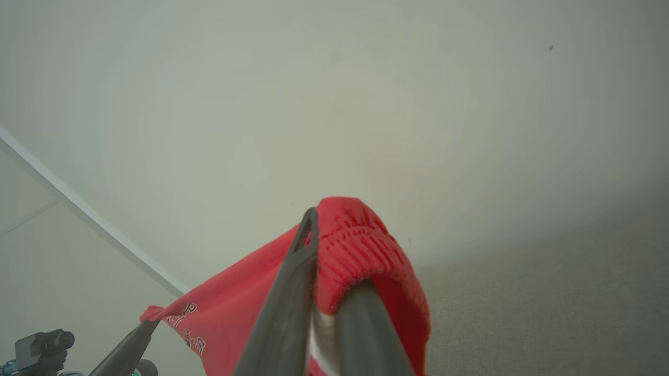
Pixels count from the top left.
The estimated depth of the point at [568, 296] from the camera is 0.28 meters.
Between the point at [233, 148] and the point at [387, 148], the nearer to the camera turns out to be the point at [387, 148].
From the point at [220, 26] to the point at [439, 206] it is 0.54 meters.
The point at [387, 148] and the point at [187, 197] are 0.65 meters apart.
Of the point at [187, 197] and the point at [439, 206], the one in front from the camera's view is the point at [439, 206].
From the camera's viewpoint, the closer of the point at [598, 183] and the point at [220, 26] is the point at [598, 183].
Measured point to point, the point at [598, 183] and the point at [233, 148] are 0.71 meters apart.
